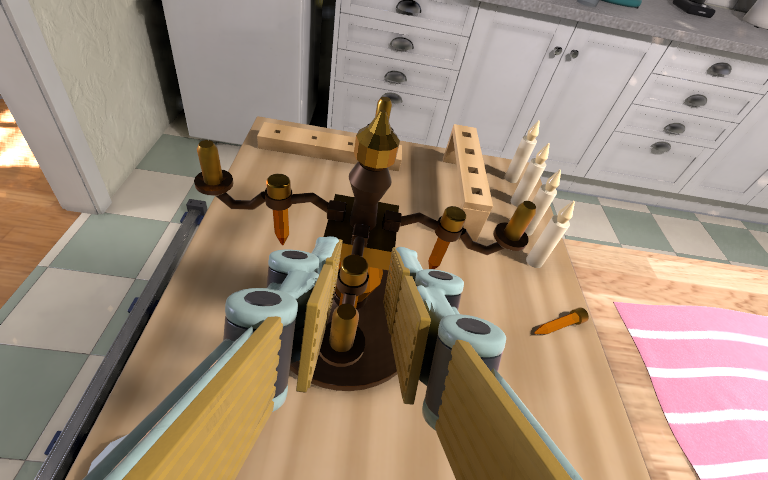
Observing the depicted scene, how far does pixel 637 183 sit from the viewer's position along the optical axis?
2.181 metres

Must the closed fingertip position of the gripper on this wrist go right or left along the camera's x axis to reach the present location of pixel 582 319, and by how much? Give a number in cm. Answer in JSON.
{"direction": "right", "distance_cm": 23.6}

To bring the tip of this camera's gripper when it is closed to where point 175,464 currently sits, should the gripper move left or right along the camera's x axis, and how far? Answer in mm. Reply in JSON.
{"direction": "left", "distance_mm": 22}

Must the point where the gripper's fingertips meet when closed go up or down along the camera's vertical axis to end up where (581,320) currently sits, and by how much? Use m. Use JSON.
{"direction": "down", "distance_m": 0.069}

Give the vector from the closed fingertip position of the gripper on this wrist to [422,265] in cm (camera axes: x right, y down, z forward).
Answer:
(5.8, 0.9, 30.1)

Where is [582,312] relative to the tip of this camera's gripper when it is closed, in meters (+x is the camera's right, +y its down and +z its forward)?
(0.238, 0.061, 0.267)

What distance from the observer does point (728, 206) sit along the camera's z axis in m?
2.345

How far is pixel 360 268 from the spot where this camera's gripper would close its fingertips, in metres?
0.062

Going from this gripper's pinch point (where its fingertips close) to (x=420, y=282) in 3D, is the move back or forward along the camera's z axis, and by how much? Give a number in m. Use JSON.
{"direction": "back", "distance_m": 0.027}

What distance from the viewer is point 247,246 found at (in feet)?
1.559

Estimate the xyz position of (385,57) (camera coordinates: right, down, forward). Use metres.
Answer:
(0.007, -0.796, 1.772)

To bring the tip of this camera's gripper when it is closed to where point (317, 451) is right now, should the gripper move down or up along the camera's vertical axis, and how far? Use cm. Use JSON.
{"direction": "down", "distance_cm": 15.3}

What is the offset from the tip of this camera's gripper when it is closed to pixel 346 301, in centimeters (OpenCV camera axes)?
(-1.4, 1.8, 6.6)

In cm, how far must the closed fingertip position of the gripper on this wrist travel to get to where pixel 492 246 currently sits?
17.0

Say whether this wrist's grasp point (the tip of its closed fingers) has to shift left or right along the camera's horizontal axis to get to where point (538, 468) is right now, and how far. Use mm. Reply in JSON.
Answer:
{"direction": "right", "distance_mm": 39}

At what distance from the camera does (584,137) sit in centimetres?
200.9

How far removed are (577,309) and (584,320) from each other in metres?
0.014

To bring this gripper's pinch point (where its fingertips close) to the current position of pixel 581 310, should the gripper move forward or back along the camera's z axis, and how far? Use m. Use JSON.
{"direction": "forward", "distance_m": 0.269}
